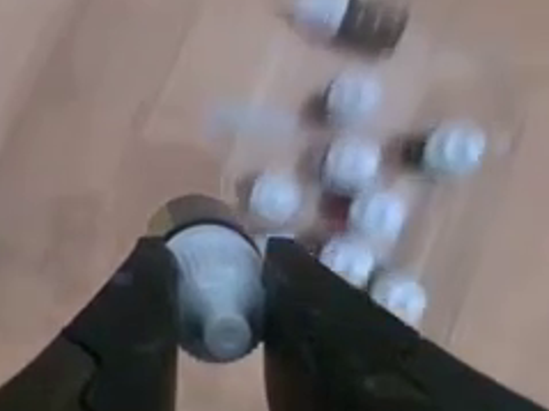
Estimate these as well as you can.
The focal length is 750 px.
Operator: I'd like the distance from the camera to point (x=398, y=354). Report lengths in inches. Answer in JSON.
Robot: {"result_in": 3.0}
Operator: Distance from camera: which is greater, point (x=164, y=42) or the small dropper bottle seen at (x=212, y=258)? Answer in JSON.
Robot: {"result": "point (x=164, y=42)"}
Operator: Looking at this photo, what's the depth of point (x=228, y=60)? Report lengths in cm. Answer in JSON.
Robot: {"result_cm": 30.3}
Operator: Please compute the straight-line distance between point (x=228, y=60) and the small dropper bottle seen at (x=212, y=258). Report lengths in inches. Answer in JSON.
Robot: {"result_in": 8.3}
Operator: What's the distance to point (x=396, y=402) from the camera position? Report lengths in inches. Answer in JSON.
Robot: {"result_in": 2.6}
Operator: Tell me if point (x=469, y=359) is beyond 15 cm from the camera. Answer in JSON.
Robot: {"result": true}
